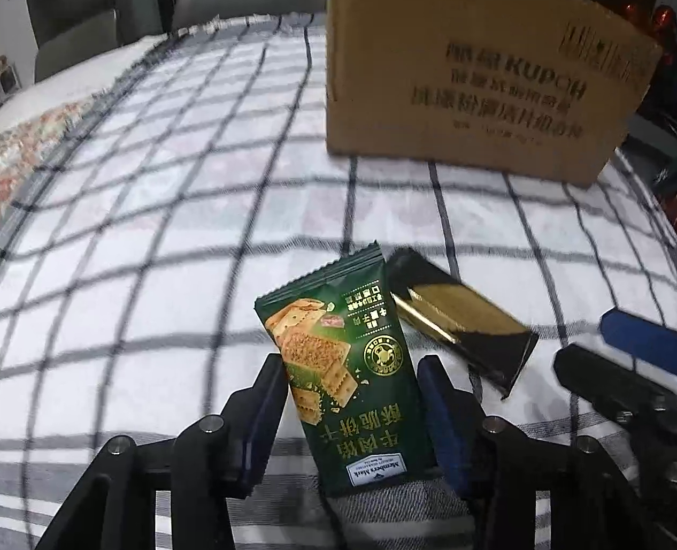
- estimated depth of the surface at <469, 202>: 20.5 cm
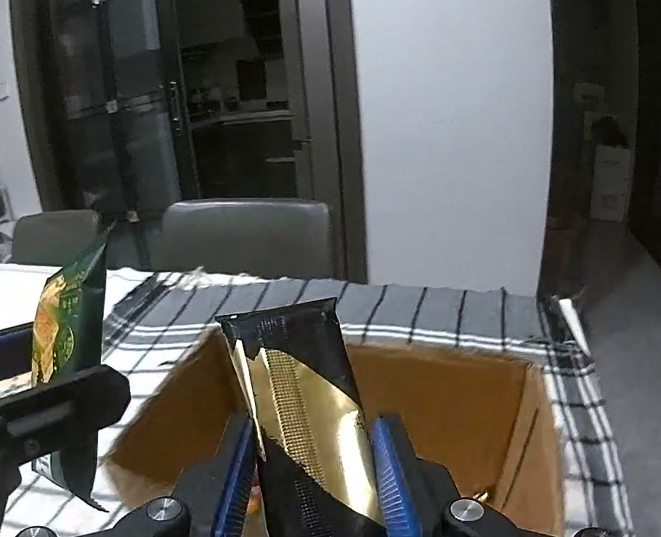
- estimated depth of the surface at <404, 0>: 114.5 cm
